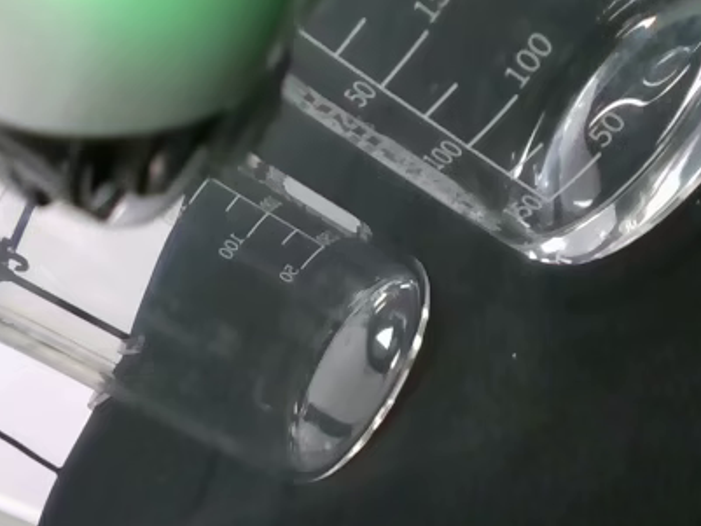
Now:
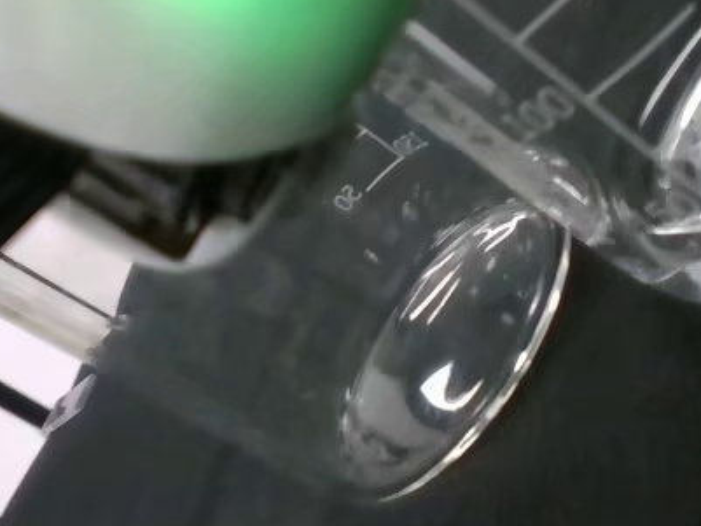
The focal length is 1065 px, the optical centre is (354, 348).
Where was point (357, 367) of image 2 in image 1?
[301, 392]
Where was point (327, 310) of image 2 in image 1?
[277, 350]
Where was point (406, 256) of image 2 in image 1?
[332, 311]
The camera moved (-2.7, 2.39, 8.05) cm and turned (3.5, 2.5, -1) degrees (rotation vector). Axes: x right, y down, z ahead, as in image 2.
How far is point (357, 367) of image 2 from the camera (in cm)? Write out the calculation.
Match in image 1: (301, 392)
Lens distortion: small
Without the rotation = (301, 392) rotated by (-3.5, -2.5, 1) degrees = (253, 456)
Parallax in x = 253 - 357 = -104 px
Pixels from centre = 253 - 354 = -101 px
Depth = (focal length · move right - pixels from centre · move ahead) / parallax = (1065 · (-2.7) - (-101) · 8.05) / (-104) = (-2875.5 - (-813.05)) / (-104) = -2062.45 / (-104) = 19.8 cm
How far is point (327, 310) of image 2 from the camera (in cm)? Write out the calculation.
Match in image 1: (277, 350)
Lens distortion: small
Without the rotation = (277, 350) rotated by (-3.5, -2.5, 1) degrees = (229, 414)
Parallax in y = 414 - 310 = 104 px
Pixels from centre = 414 - 348 = 66 px
Depth = (focal length · move down - pixels from centre · move ahead) / parallax = (1065 · 2.39 - 66 · 8.05) / 104 = (2545.35 - 531.3) / 104 = 2014.05 / 104 = 19.4 cm
